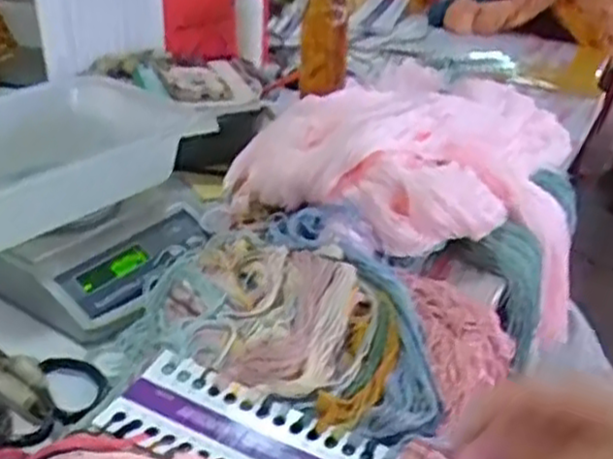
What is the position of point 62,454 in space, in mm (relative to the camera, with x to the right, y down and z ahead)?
(-154, 143, 473)

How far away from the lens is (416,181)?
0.710 meters

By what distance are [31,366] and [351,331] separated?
267 millimetres

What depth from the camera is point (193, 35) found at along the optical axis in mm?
1093

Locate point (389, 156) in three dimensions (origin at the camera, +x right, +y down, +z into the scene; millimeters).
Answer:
(81, -72, 741)

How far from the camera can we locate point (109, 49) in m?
1.051

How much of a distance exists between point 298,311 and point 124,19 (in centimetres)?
62.1

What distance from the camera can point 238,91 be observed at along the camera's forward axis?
0.953 m

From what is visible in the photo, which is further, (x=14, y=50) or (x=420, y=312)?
(x=14, y=50)

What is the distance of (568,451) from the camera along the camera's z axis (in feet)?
1.060

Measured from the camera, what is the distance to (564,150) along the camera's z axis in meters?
1.024

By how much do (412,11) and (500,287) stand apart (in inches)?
42.63

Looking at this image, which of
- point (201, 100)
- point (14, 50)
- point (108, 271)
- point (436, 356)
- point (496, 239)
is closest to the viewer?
point (436, 356)

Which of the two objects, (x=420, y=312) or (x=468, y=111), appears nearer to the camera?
(x=420, y=312)

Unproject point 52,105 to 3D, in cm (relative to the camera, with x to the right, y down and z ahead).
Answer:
(-26.8, -13.1, 80.7)

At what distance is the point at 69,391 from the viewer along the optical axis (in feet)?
2.032

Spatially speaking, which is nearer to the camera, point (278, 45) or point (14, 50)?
point (14, 50)

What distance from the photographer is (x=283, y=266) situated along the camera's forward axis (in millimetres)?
660

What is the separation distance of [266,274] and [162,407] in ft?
0.565

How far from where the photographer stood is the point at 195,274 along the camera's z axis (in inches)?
25.94

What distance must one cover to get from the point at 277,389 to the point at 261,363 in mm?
24

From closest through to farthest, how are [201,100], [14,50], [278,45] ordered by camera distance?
[201,100], [14,50], [278,45]

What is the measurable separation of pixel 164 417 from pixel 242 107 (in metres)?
0.500
